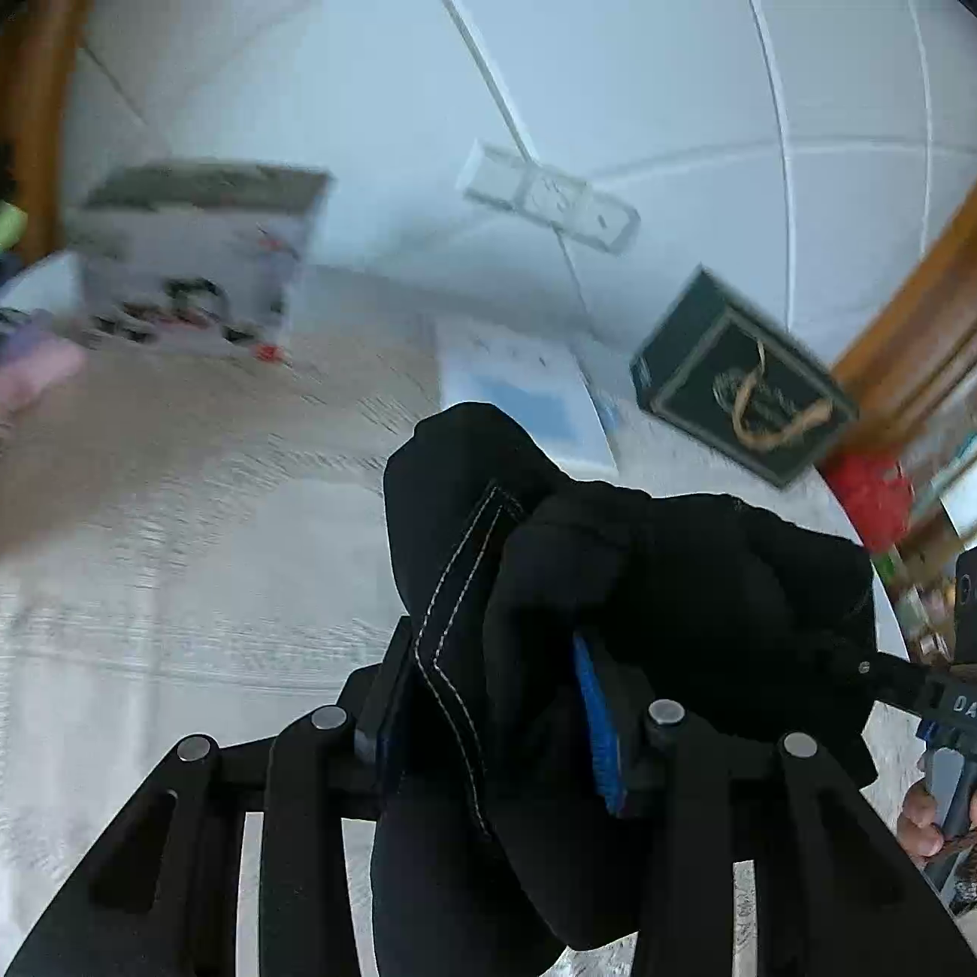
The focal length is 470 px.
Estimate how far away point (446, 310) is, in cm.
47.2
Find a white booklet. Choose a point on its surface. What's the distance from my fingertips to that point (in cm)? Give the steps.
Where the fingertips would meet: pixel (490, 627), depth ≈ 13.1 cm
White booklet: pixel (520, 391), depth ≈ 43.0 cm
Ahead = object depth − fingertip depth = 43.0 − 13.1 = 29.9 cm
Right of the fingertips ≈ 2.7 cm
Down from the fingertips ≈ -14.3 cm
Straight-line distance = √(ahead² + right² + down²) = √(29.9² + 2.7² + (-14.3)²) = 33.3 cm
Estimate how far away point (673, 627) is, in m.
0.107
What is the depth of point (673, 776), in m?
0.061
